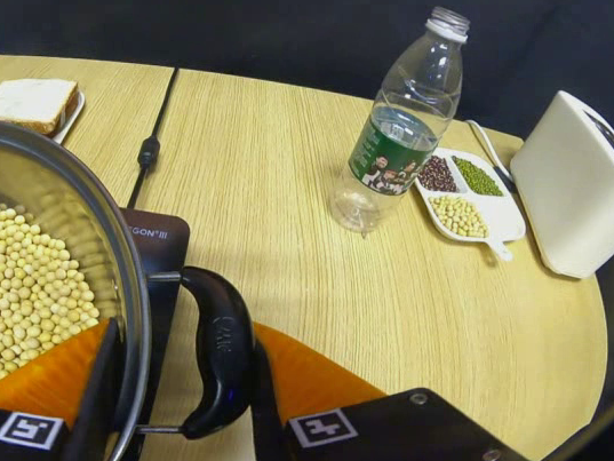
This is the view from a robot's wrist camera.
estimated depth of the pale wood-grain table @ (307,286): 31.0 centimetres
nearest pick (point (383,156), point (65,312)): point (65,312)
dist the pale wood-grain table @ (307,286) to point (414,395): 22.4 centimetres
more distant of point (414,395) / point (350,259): point (350,259)
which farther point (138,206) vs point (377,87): point (377,87)
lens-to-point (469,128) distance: 61.5 centimetres
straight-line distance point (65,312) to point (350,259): 24.4 centimetres
